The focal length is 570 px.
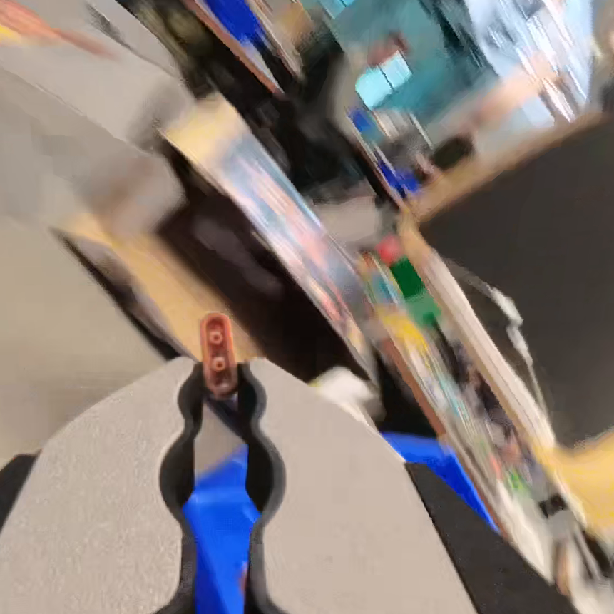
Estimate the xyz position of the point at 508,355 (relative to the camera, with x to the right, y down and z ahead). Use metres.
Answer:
(0.188, 0.053, 0.587)

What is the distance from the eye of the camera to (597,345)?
0.58 m

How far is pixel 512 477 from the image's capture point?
2068 millimetres

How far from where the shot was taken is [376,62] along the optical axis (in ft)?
17.33

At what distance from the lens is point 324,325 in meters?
0.61

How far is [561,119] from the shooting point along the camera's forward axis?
25.53 inches

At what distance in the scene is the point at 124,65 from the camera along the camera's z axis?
36.9cm

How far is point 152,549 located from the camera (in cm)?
7.2

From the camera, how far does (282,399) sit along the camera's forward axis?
0.362 feet

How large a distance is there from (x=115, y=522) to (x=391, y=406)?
6.287 ft

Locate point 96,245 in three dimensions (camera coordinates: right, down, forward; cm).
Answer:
(-13.6, -3.7, 36.2)

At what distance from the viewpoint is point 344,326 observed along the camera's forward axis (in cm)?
51.8

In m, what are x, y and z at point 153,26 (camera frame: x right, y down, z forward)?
(-0.724, -1.239, 2.779)
